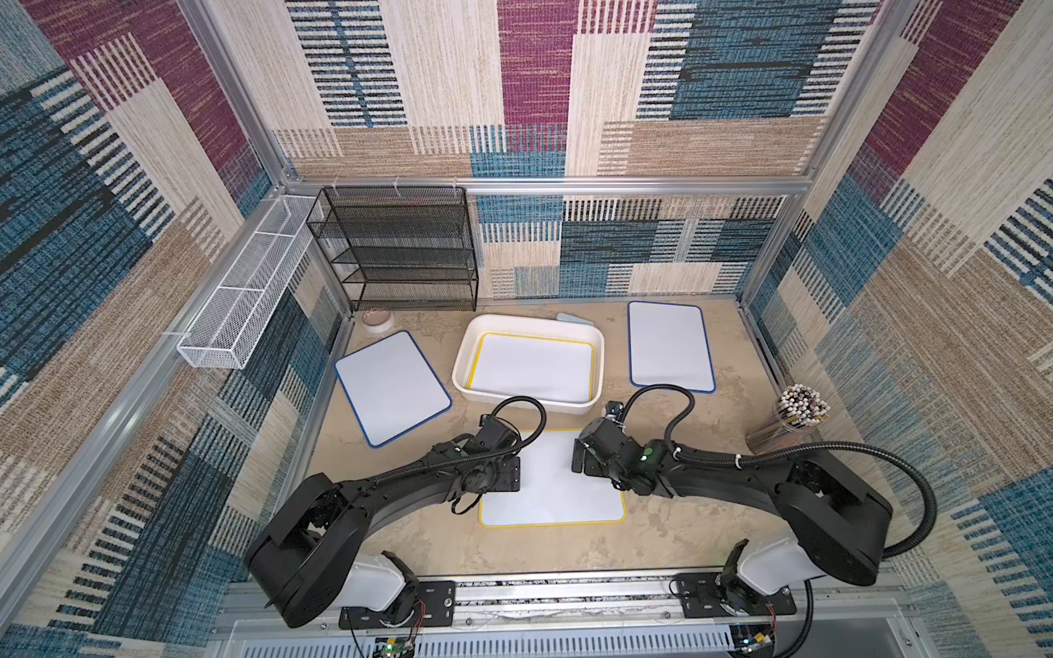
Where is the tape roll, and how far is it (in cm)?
(377, 320), 118.6 cm
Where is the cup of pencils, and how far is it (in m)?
(794, 405), 0.794 m
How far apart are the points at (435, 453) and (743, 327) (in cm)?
94.6
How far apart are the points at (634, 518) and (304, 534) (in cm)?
61.7
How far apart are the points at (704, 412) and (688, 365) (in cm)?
13.4
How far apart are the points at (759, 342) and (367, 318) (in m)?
1.124
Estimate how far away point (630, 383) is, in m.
1.048
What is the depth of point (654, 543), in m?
0.820
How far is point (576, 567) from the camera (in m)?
0.790
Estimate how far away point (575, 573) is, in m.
0.794
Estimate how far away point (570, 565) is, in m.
0.792
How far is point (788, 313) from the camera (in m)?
1.078
